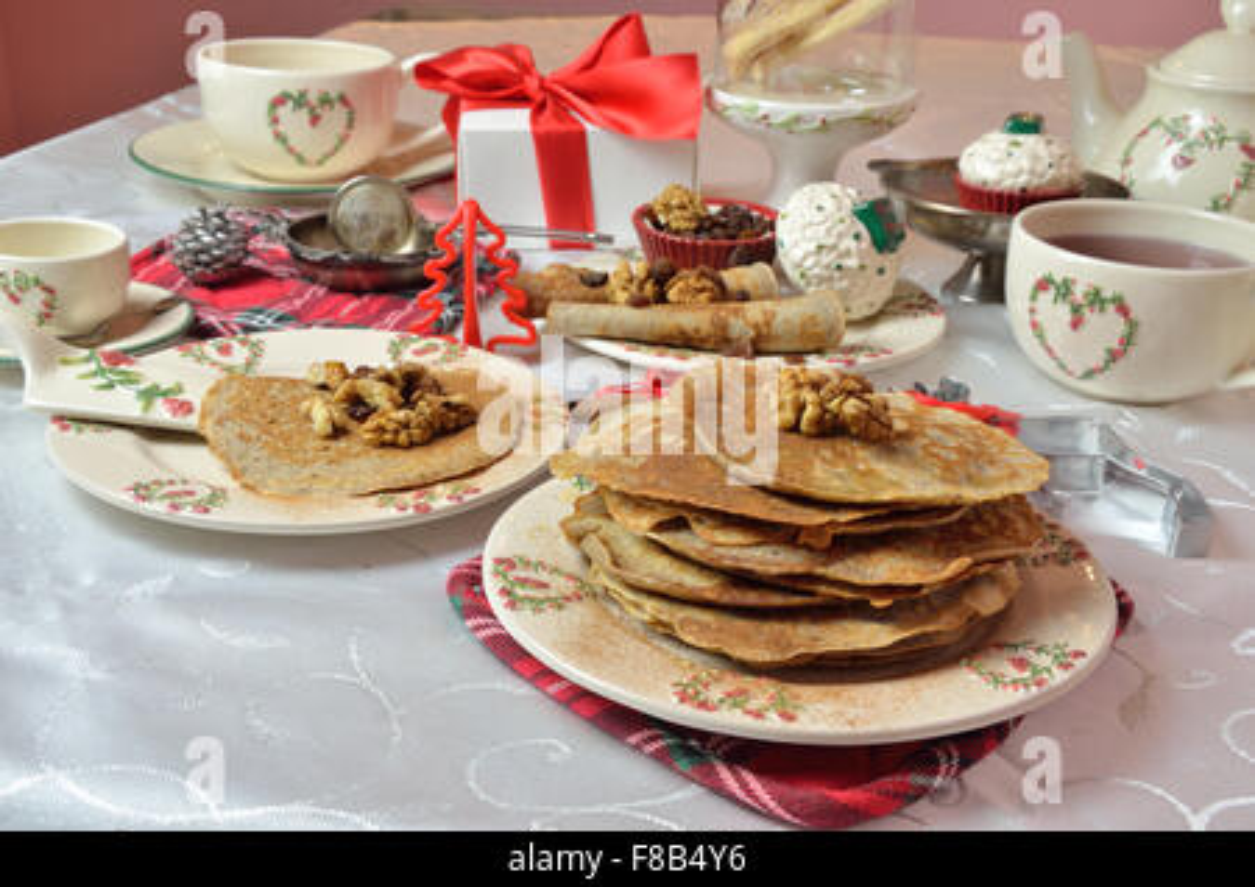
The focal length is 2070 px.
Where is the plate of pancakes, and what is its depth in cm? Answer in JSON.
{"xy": [801, 567], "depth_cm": 64.7}
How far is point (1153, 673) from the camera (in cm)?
69.1
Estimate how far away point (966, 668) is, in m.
0.647
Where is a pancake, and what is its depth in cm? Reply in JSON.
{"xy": [815, 626], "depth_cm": 65.0}
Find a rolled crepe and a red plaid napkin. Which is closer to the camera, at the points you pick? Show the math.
Rolled crepe: pixel (715, 324), depth: about 93.4 cm
Red plaid napkin: pixel (748, 760), depth: about 63.2 cm
Compare the depths: 63.2 < 93.4
Closer to the camera: red plaid napkin
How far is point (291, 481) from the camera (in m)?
0.759
